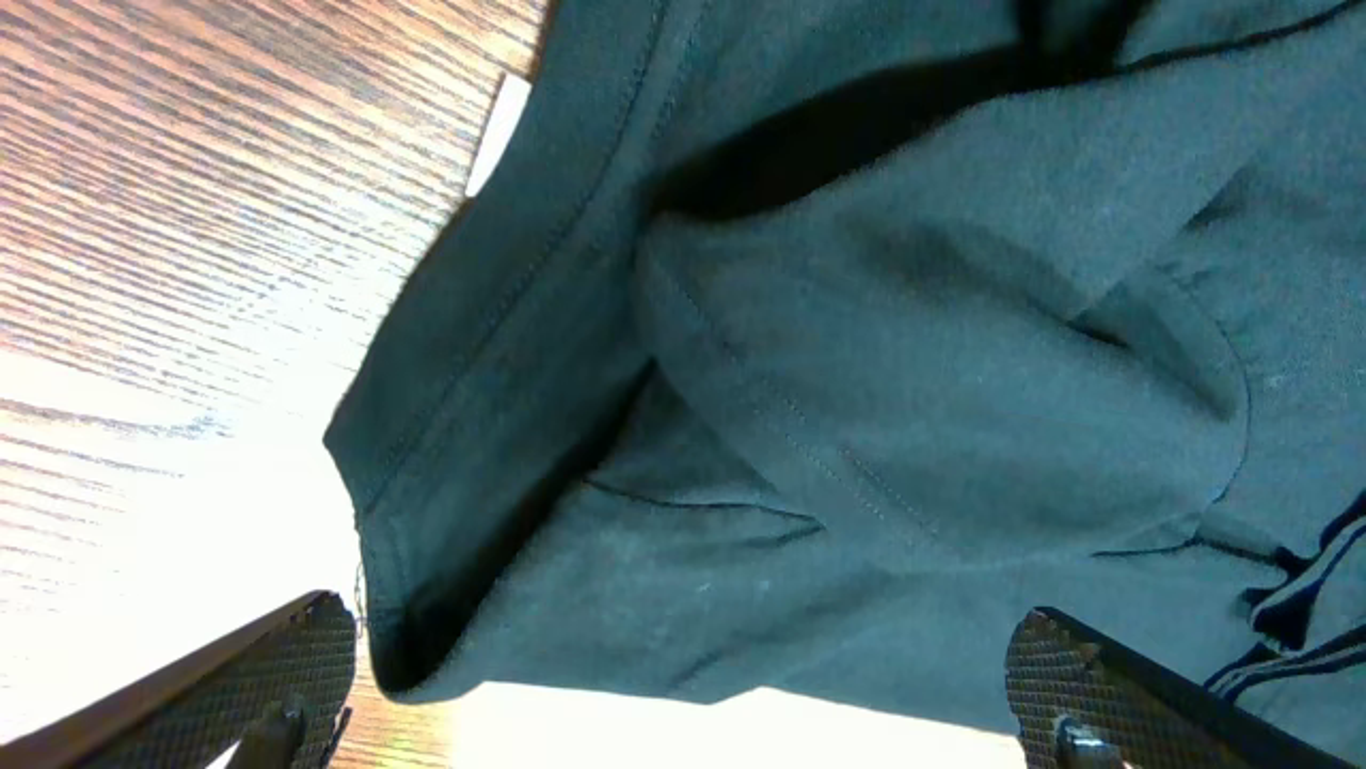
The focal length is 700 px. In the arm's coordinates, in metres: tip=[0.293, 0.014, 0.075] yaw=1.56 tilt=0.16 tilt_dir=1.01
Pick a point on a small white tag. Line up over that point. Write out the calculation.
Small white tag: pixel (509, 103)
Going straight down, the gripper lands at: (637, 355)
Offset right in the image ≈ -0.025 m
Offset up in the image ≈ 0.056 m
Image right, in the arm's axes = (cos(yaw), sin(yaw)) = (cos(1.56), sin(1.56)) = (0.011, 1.000)
Image up, in the arm's axes = (-sin(yaw), cos(yaw)) = (-1.000, 0.011)
Move = offset right × image right + offset up × image up = -0.025 × (0.011, 1.000) + 0.056 × (-1.000, 0.011) = (-0.056, -0.024) m
Target = tip + move = (0.293, 0.014) + (-0.056, -0.024) = (0.237, -0.010) m
Distance to move = √((-0.056)² + (-0.024)²) = 0.061 m
Already lined up (within 0.02 m)? 0.061 ≥ 0.02, so no
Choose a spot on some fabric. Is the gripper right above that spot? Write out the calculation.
Fabric: pixel (865, 362)
Going straight down, the gripper lands at: (637, 355)
Offset right in the image ≈ 0.050 m
Offset up in the image ≈ 0.003 m
Image right, in the arm's axes = (cos(yaw), sin(yaw)) = (cos(1.56), sin(1.56)) = (0.011, 1.000)
Image up, in the arm's axes = (-sin(yaw), cos(yaw)) = (-1.000, 0.011)
Move = offset right × image right + offset up × image up = 0.050 × (0.011, 1.000) + 0.003 × (-1.000, 0.011) = (-0.002, 0.050) m
Target = tip + move = (0.293, 0.014) + (-0.002, 0.050) = (0.291, 0.064) m
Distance to move = √((-0.002)² + 0.050²) = 0.050 m
Lined up (within 0.02 m)? 0.050 ≥ 0.02, so no
